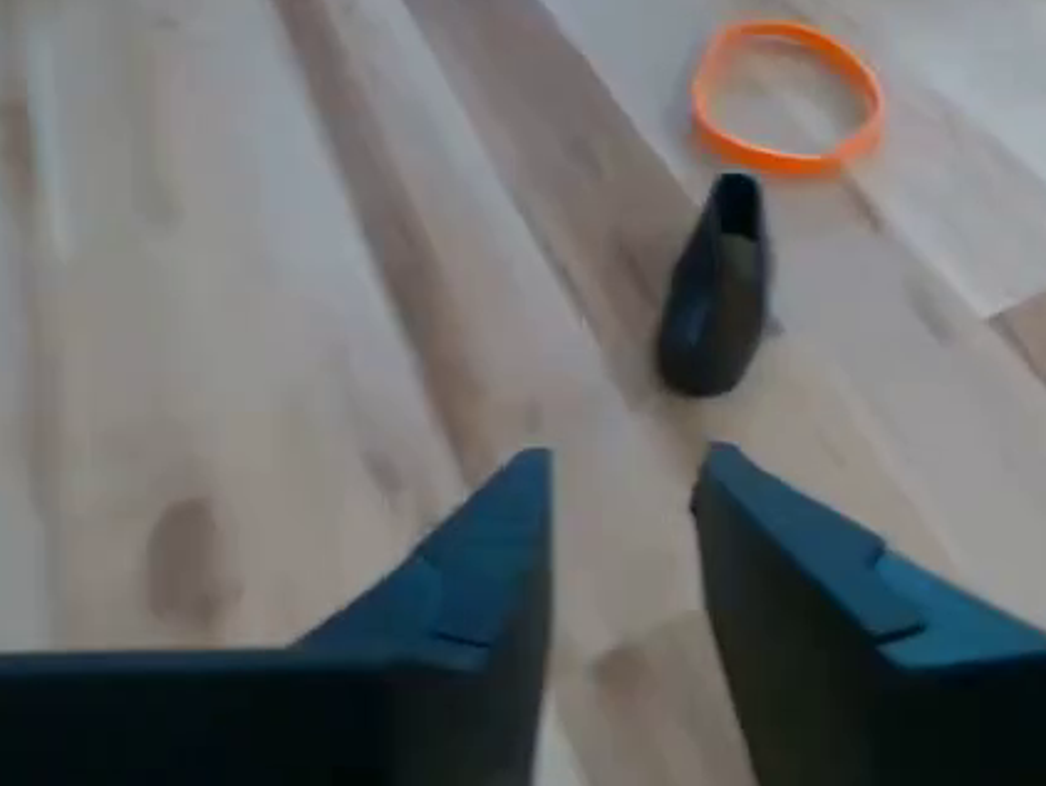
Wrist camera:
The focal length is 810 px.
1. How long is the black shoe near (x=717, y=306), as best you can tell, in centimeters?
Approximately 5.7cm.
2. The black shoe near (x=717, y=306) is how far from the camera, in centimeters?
I'd estimate 18.7cm.
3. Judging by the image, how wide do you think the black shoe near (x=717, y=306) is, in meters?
Approximately 0.024m.
